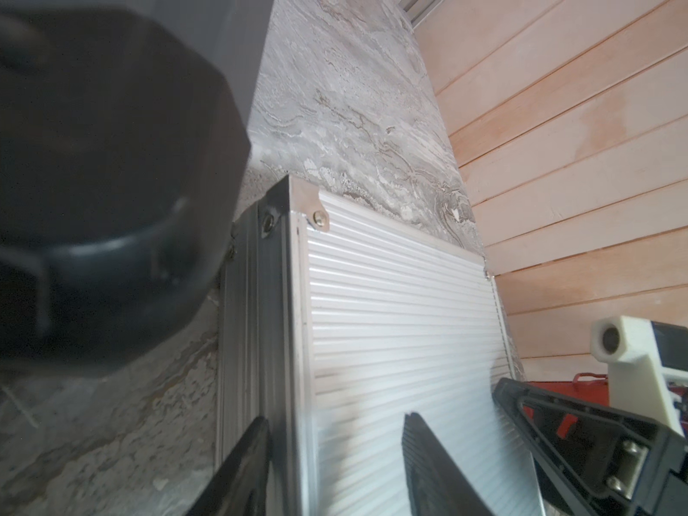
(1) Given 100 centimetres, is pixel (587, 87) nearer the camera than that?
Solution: yes
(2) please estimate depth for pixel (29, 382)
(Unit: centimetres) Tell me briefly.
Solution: It's about 9.1 centimetres away.
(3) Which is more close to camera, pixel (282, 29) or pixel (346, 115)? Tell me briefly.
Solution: That's pixel (282, 29).
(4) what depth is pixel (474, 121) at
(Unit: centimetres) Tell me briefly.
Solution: It's about 47.9 centimetres away.
